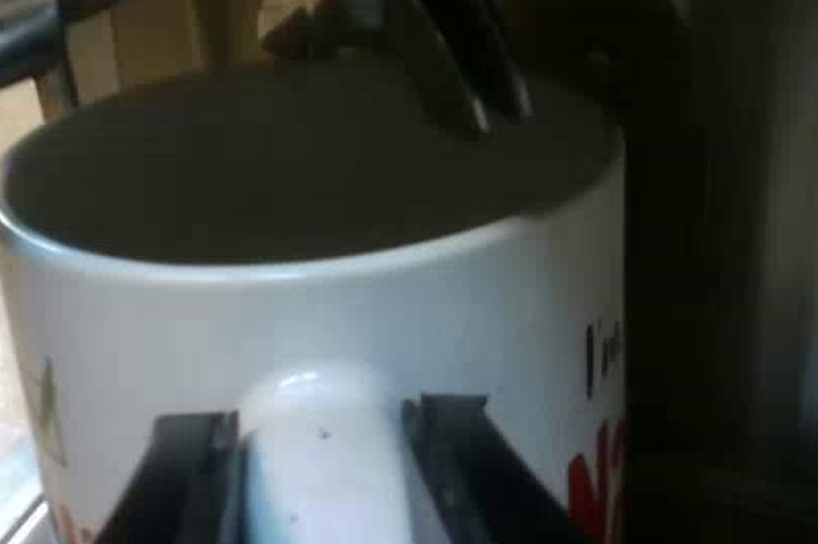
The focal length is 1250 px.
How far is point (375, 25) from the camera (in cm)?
15.3
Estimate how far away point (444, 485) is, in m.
0.096
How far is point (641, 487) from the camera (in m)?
0.232
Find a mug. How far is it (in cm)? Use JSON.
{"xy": [307, 252], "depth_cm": 13.0}
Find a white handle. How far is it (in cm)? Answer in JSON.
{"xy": [311, 497], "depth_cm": 10.3}
